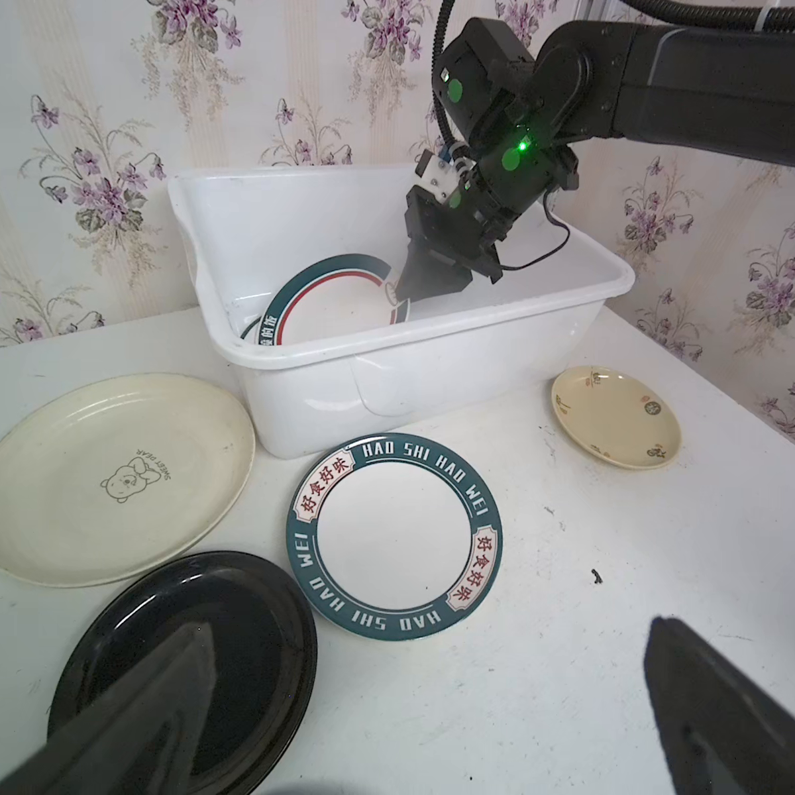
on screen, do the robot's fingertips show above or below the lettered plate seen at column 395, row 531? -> Below.
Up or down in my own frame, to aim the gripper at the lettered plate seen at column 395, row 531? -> Down.
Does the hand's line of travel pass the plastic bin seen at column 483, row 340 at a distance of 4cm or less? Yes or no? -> No.
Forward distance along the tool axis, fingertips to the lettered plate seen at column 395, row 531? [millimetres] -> Roughly 233mm.
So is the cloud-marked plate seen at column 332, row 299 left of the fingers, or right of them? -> Left.
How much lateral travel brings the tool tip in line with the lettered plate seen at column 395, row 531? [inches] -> Left by 1.1in.
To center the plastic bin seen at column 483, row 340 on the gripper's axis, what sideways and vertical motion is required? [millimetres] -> Right by 53mm, down by 61mm.
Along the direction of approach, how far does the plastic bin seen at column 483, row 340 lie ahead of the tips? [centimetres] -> Roughly 33.6cm.
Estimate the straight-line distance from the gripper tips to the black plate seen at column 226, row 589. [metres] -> Roughly 0.284m.
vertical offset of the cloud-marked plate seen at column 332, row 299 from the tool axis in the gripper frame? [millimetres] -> Down by 42mm.
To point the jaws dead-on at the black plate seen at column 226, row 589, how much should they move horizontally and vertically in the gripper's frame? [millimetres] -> Left by 145mm, down by 176mm.
